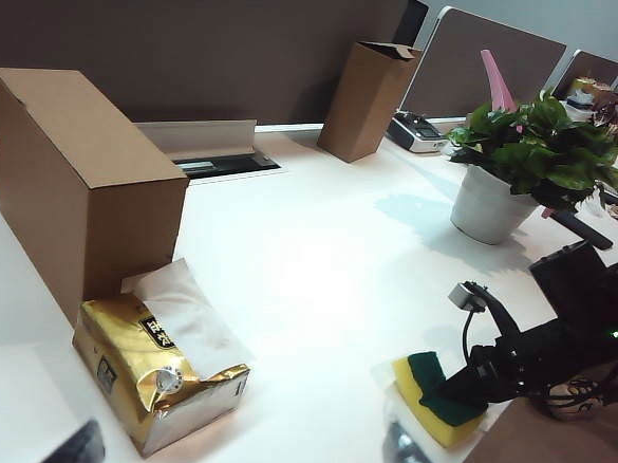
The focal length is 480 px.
Query: If a wipe transition reveals the image starting from the right edge, is the gripper revealed before or after the tissue pack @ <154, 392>? Answer in JSON.
Result: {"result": "before"}
Query: If the tissue pack is the target, is a leftward correction in the camera view the wrong move? Answer in JSON.
Result: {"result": "no"}
Query: If the camera pans steadily, which direction, left or right, keeps the cardboard box @ <91, 195> in view the longest? Answer in JSON.
Result: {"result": "left"}
Query: Would the centre of the photo get closer to the cardboard box @ <91, 195> if the cardboard box @ <91, 195> were nudged slightly rightward? Answer in JSON.
Result: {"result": "yes"}
